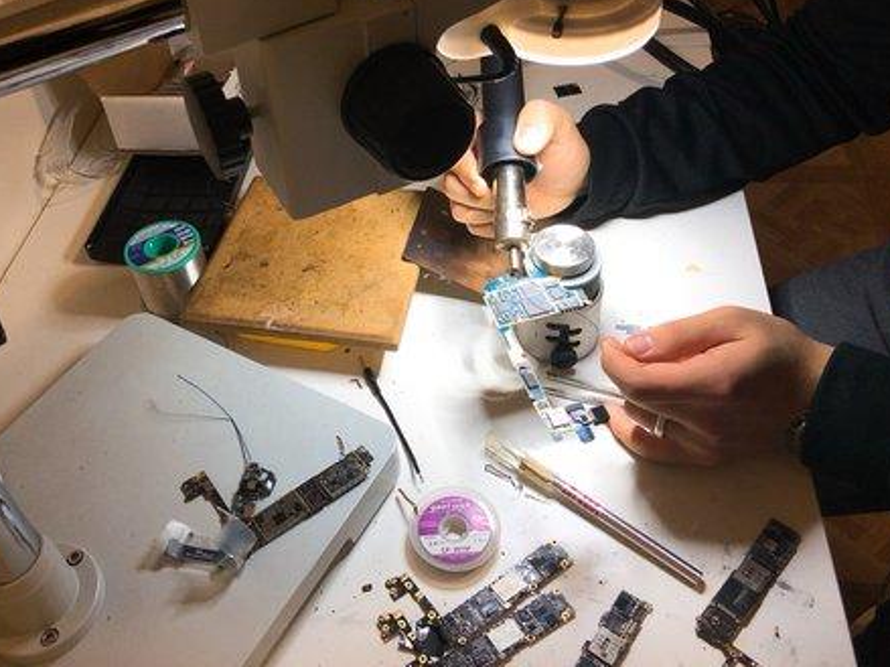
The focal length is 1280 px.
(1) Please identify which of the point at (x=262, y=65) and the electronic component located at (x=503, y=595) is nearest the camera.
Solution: The point at (x=262, y=65)
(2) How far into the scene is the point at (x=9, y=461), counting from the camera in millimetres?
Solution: About 711 millimetres
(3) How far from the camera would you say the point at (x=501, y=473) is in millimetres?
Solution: About 716 millimetres
